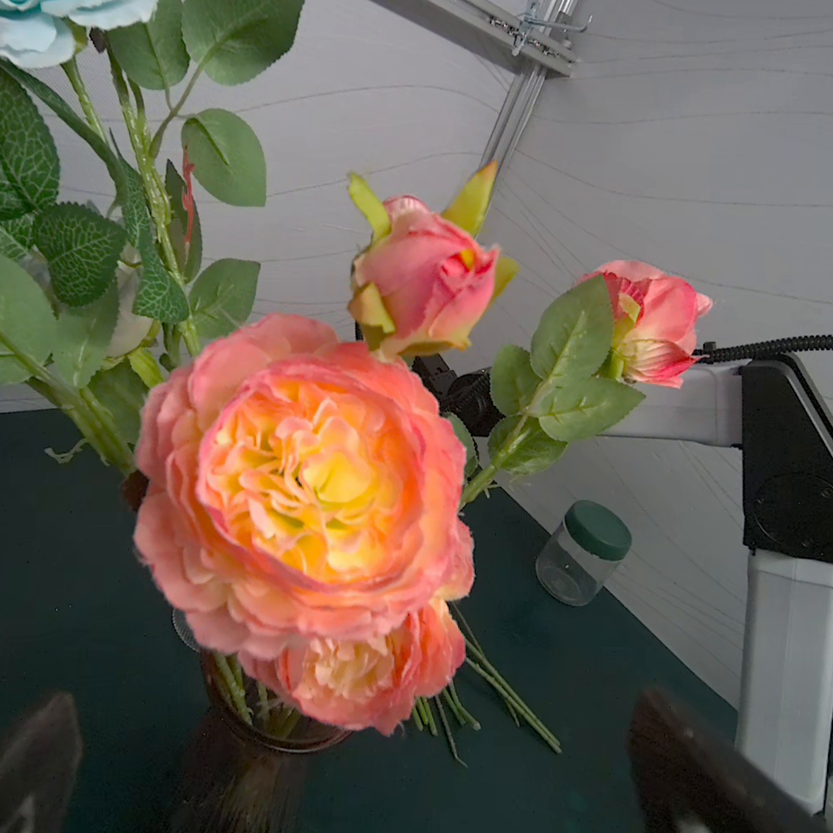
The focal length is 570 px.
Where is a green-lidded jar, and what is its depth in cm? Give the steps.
Position in the image: (587, 545)
Edges: (551, 594), (612, 512)
Apparent size = sqrt((612 - 551)**2 + (594 - 512)**2) = 102 px
Real size ~ 12.9 cm
Depth = focal length * real size / apparent size = 570 * 12.9 / 102 = 72.1 cm
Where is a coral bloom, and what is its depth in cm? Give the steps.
Position in the image: (301, 531)
Edges: (220, 340), (370, 638)
Apparent size = sqrt((370 - 220)**2 + (638 - 340)**2) = 334 px
Real size ~ 8.0 cm
Depth = focal length * real size / apparent size = 570 * 8.0 / 334 = 13.7 cm
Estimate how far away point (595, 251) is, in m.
0.84
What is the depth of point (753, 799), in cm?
7.0
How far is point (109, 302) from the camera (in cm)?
20.3
